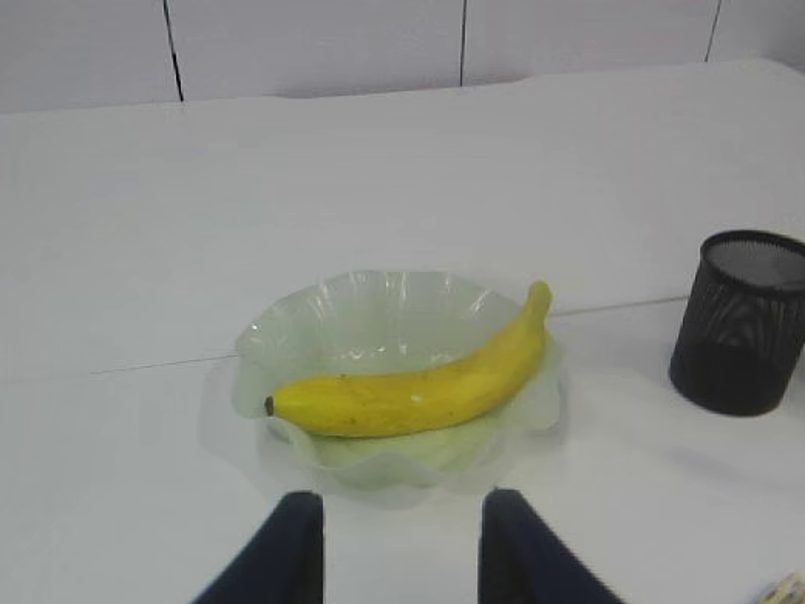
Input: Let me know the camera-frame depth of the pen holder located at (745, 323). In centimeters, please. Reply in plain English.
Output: Measured from the camera, the pen holder located at (745, 323) is 49.6 cm away.
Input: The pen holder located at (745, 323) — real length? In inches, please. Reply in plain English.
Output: The actual length of the pen holder located at (745, 323) is close to 5.1 in.
